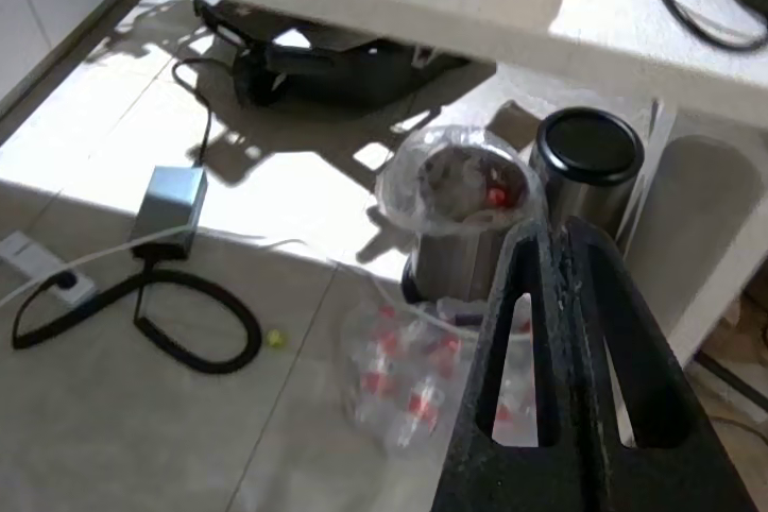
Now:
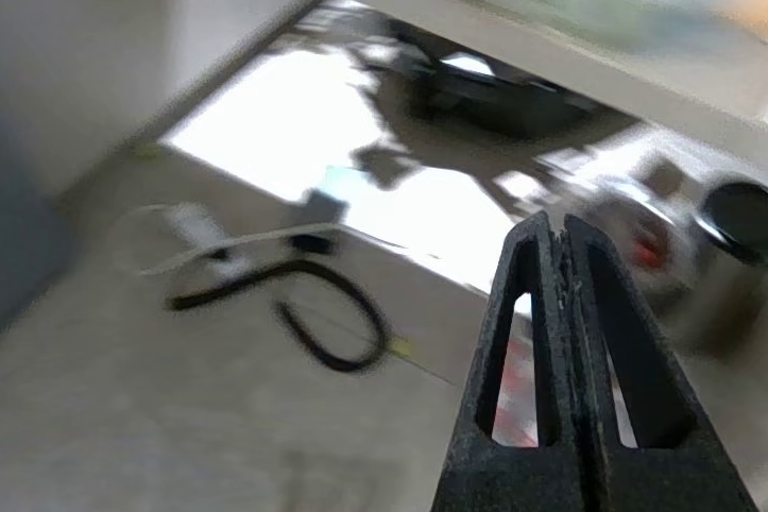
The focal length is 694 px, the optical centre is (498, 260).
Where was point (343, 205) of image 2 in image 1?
[190, 207]
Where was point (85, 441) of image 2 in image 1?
out of view
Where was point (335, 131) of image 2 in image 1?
[161, 131]
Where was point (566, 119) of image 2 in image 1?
[409, 81]
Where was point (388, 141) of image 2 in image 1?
[222, 133]
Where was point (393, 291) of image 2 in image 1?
[257, 284]
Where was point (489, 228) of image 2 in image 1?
[347, 203]
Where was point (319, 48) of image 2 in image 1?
[135, 49]
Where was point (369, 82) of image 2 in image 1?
[188, 76]
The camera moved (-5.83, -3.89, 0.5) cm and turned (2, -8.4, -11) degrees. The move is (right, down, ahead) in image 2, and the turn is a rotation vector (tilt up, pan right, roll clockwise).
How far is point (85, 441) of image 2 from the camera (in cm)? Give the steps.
Same point in image 1: out of view, so can't triangulate
Estimated depth ~ 111.6 cm
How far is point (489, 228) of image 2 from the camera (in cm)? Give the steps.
Same point in image 1: (347, 203)
Lens distortion: small
With the camera's turn undone = (347, 203) rotated by (-2, 8.4, 11) degrees = (462, 211)
Parallax in x = 462 - 489 = -27 px
Pixels from centre = 462 - 498 = -36 px
Depth = (focal length * move right - pixels from centre * move ahead) / parallax = (694 * (-5.83) - (-36) * 0.5) / (-27) = (-4046.02 - (-18)) / (-27) = -4028.02 / (-27) = 149.2 cm
